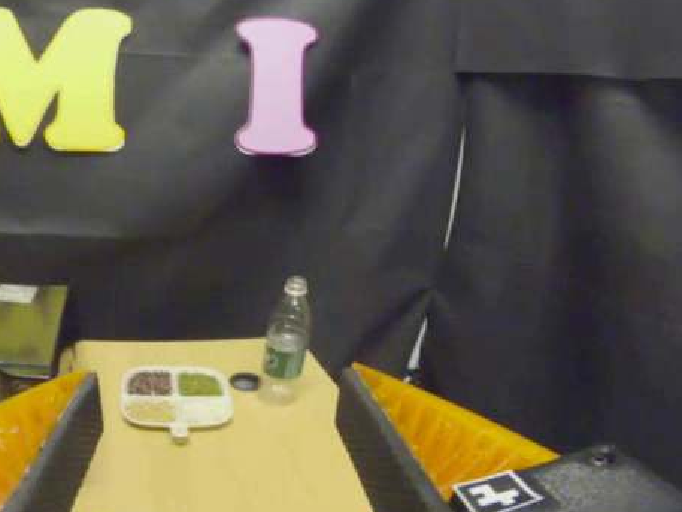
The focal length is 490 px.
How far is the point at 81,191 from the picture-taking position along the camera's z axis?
0.762 meters

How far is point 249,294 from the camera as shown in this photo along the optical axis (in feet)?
3.177

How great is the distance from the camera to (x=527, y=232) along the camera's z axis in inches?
37.18

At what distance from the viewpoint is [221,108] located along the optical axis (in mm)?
838

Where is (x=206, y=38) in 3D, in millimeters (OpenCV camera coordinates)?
(-239, -469, 795)

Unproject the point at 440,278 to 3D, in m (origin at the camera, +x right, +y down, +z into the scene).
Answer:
(0.245, 0.065, 1.147)

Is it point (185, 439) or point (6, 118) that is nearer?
point (185, 439)

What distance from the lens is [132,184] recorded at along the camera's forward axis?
2.626ft

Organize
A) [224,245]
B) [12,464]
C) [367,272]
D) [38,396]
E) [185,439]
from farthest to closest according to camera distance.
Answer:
[367,272] > [224,245] > [185,439] > [38,396] > [12,464]

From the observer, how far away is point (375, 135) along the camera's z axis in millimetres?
1010

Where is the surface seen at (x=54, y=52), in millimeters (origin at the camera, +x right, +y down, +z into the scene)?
(-499, -410, 669)

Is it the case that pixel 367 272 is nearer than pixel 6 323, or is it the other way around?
pixel 6 323

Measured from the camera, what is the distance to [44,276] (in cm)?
76.4

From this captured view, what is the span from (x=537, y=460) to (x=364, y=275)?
97.9 centimetres

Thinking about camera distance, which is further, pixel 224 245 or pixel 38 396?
pixel 224 245

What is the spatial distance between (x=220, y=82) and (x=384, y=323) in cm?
71.8

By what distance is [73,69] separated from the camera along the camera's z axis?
69.7 cm

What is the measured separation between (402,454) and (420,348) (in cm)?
112.7

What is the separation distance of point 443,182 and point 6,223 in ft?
3.091

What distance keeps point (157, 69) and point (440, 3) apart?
0.718 meters

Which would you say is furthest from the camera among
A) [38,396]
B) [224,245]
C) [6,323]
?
[224,245]

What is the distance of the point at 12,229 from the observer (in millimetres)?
716

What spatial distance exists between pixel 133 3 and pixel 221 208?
0.486m
